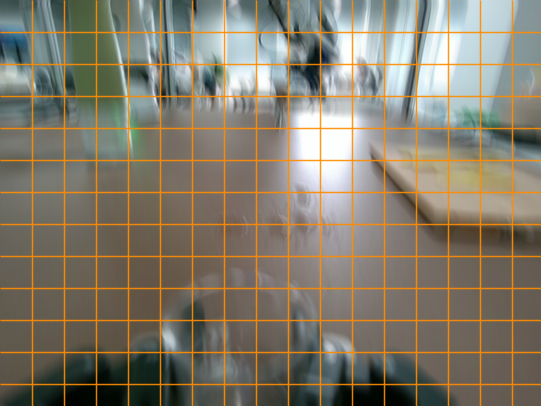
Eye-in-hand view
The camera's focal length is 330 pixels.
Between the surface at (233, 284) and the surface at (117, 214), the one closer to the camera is the surface at (233, 284).
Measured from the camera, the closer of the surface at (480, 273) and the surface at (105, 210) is the surface at (480, 273).
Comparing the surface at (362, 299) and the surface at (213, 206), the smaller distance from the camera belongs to the surface at (362, 299).
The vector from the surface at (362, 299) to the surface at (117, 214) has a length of 0.247m.
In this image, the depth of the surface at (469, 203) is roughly 0.349m.
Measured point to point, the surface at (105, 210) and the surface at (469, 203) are 0.382m apart.
